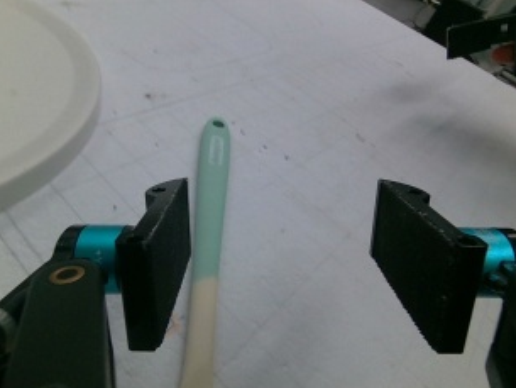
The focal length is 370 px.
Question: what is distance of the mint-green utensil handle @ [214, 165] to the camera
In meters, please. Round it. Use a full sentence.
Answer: The camera sees the mint-green utensil handle @ [214, 165] at a depth of 0.19 meters.

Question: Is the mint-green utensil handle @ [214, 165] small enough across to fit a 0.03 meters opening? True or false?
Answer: true

